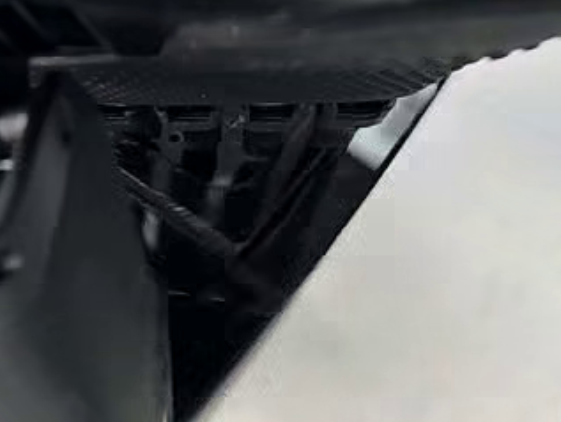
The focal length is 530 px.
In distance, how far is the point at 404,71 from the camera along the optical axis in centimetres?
6.9

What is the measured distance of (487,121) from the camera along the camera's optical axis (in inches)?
8.47

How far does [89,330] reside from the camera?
5.8 centimetres

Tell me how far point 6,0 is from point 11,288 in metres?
0.027

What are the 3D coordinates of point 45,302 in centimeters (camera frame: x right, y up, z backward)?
(-2.4, -0.9, -5.1)

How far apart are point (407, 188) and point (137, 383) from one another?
138 mm

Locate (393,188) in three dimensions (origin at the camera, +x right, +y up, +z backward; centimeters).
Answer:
(3.8, 0.7, -18.9)

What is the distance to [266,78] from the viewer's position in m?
0.068

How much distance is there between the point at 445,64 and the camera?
70mm

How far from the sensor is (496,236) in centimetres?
18.2

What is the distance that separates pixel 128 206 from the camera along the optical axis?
0.066m

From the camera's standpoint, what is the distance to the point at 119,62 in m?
0.061

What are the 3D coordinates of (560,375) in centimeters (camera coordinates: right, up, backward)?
(7.9, -4.7, -15.6)

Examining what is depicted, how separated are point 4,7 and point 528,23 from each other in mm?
54

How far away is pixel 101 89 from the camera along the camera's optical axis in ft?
0.227

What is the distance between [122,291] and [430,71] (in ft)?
0.156
